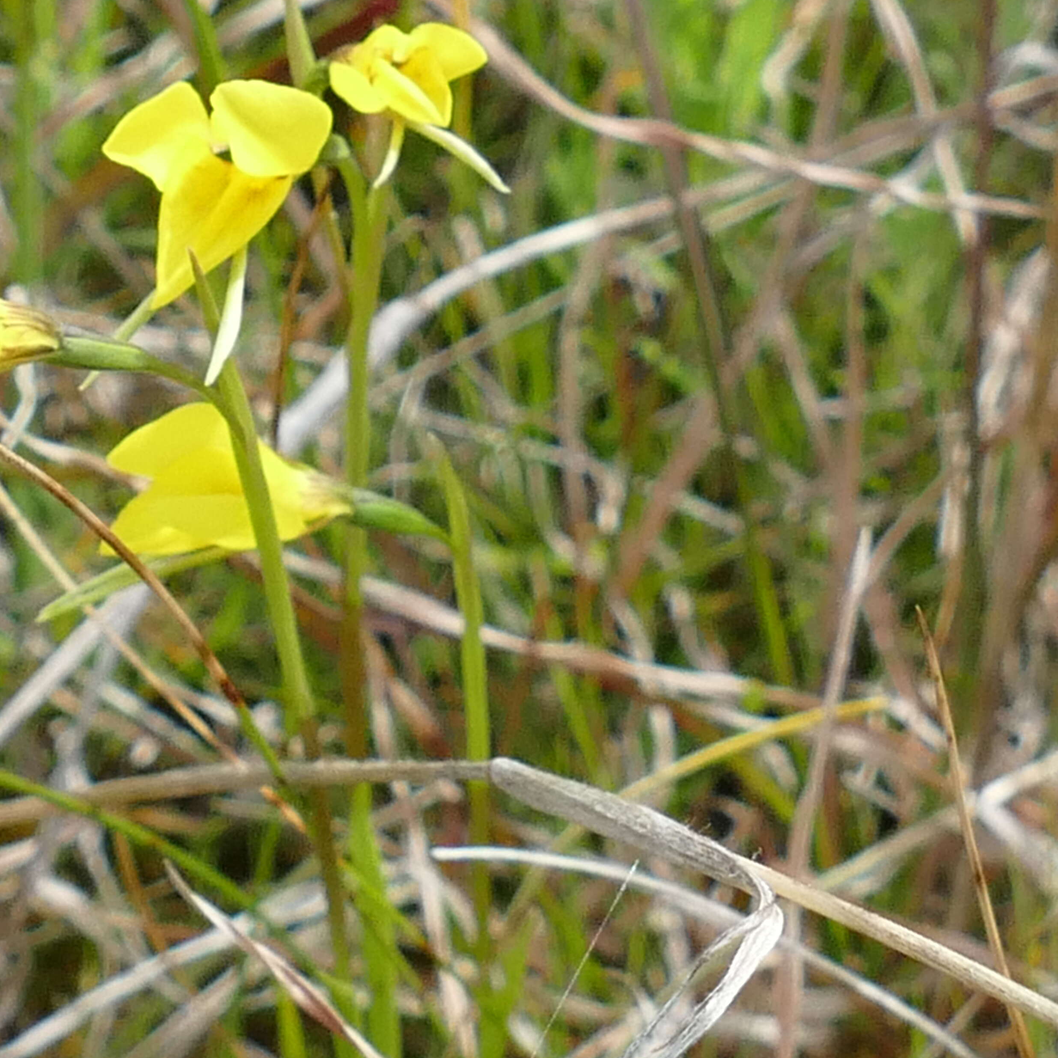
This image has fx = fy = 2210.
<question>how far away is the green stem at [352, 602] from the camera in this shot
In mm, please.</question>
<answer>Somewhere near 182 millimeters.</answer>
